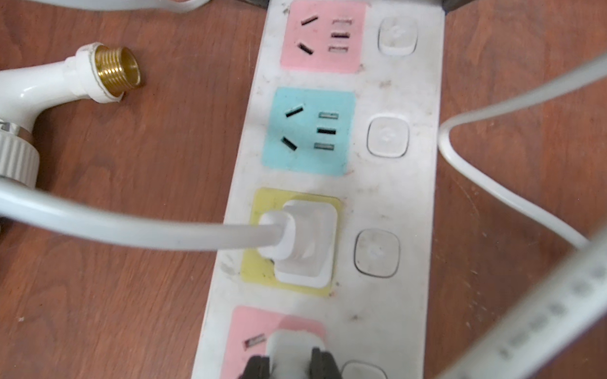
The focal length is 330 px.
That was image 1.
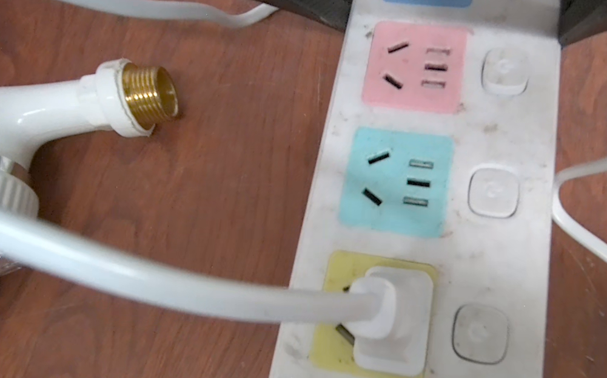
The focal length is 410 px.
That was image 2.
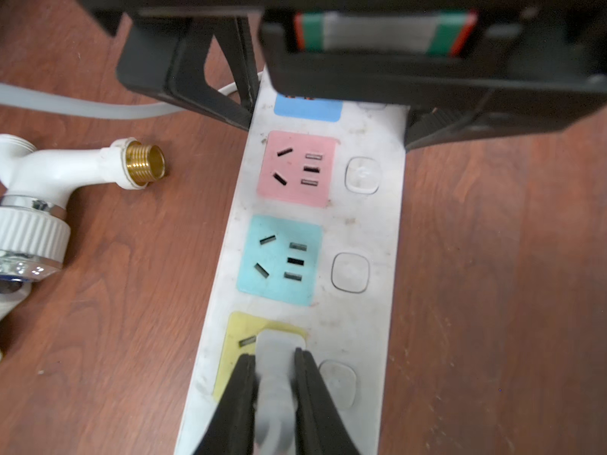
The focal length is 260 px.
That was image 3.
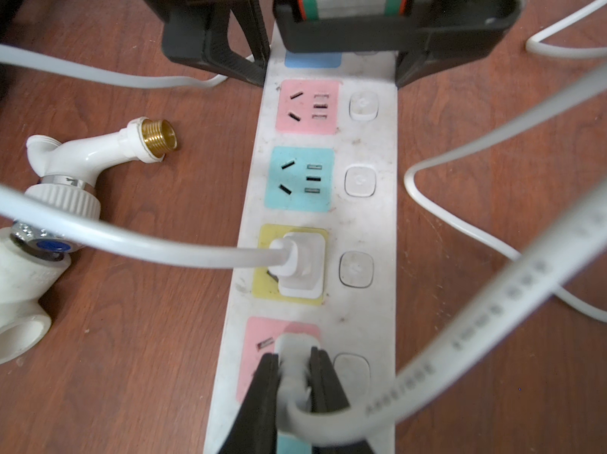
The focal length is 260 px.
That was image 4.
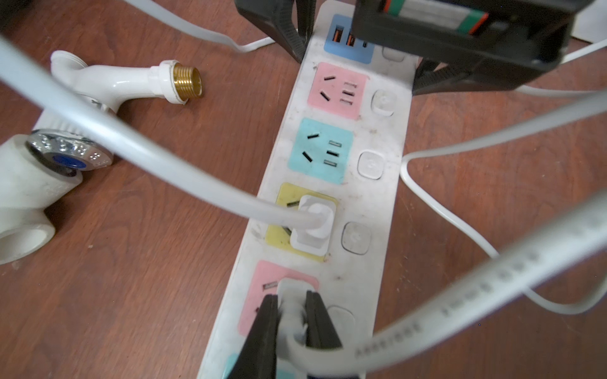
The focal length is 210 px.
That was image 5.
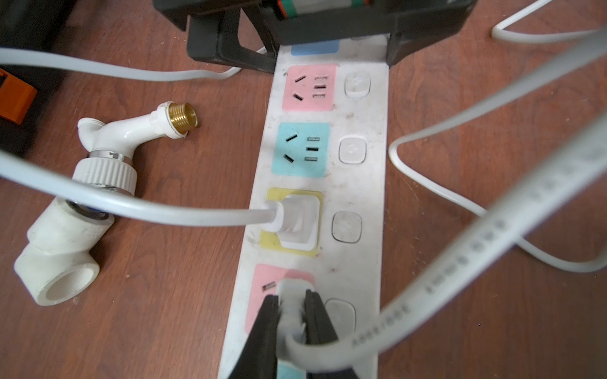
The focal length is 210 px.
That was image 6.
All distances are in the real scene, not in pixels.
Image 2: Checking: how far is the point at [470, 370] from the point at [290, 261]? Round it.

0.08 m

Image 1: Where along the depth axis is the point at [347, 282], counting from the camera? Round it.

0.11 m

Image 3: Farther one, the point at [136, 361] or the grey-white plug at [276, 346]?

the point at [136, 361]

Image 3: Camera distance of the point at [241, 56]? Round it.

0.11 m

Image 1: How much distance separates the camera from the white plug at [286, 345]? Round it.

0.10 m

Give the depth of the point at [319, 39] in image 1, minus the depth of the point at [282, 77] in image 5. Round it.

-0.04 m

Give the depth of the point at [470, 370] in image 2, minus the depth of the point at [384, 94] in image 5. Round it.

-0.03 m

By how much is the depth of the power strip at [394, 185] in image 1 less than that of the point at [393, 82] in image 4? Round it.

0.02 m

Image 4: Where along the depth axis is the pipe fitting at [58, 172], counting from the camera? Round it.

0.16 m

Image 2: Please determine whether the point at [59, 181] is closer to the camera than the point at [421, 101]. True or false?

false

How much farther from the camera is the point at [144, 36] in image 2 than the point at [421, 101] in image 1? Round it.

0.09 m

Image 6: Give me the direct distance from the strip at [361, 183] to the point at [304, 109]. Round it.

0.06 m

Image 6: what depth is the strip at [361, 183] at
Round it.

0.11 m

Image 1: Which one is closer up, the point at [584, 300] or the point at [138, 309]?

the point at [584, 300]

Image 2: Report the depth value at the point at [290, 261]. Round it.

0.16 m

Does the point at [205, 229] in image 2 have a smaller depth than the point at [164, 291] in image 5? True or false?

false

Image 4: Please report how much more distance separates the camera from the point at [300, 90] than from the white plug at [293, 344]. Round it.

0.05 m

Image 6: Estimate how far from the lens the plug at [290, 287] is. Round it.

0.09 m

